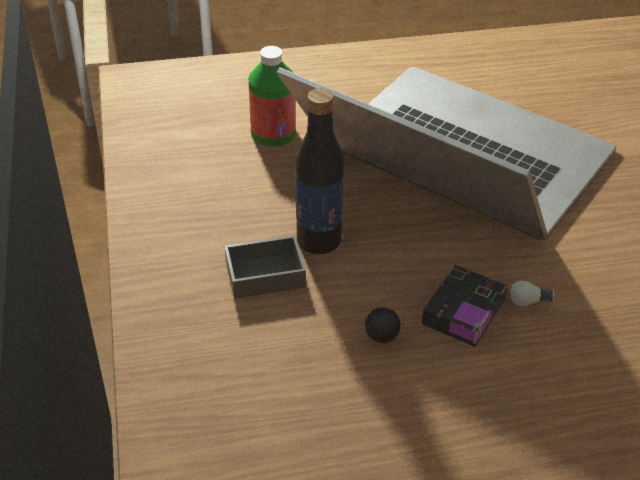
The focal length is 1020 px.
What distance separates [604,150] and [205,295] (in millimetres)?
624

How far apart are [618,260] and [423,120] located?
0.37 metres

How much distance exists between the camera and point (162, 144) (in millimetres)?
1506

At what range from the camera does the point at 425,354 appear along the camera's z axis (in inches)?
47.98

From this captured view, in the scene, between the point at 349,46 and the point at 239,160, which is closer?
the point at 239,160

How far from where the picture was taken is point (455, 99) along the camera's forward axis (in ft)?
5.17

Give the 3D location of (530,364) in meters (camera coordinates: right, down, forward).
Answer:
(0.249, 0.147, 1.209)

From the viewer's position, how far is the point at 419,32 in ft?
11.36

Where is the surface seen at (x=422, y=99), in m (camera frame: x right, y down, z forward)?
(0.158, -0.216, 1.573)

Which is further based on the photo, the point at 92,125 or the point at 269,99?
the point at 92,125

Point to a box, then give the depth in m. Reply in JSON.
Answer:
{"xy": [464, 305], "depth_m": 1.239}

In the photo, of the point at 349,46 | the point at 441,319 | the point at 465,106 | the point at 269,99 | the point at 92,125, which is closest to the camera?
the point at 441,319

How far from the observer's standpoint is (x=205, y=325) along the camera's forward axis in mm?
1249

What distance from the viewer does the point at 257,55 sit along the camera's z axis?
167.9 cm

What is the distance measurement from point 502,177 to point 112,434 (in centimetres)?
134.6

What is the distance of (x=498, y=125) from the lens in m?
1.53

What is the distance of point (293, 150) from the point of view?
1.50 m

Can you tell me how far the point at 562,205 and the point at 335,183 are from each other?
339mm

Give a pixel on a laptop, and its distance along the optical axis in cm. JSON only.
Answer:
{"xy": [462, 166], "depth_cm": 125.2}
